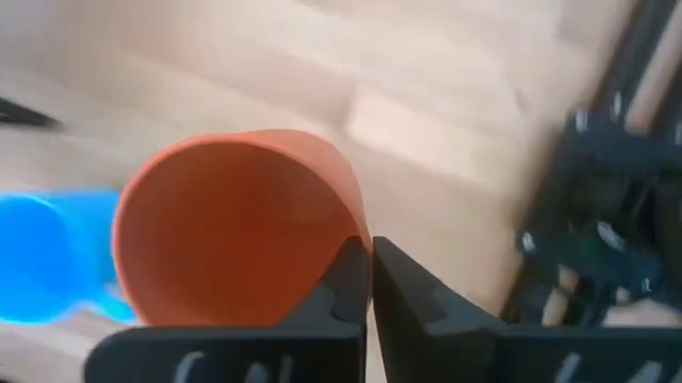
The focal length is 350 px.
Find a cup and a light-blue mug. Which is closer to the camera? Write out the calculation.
Cup: at (240, 213), depth ≈ 15.0 cm
Light-blue mug: at (58, 272), depth ≈ 24.3 cm
Comparison: 15.0 < 24.3
Closer to the camera: cup
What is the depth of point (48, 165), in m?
0.300
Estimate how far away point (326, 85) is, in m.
0.286
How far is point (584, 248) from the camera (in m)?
0.267
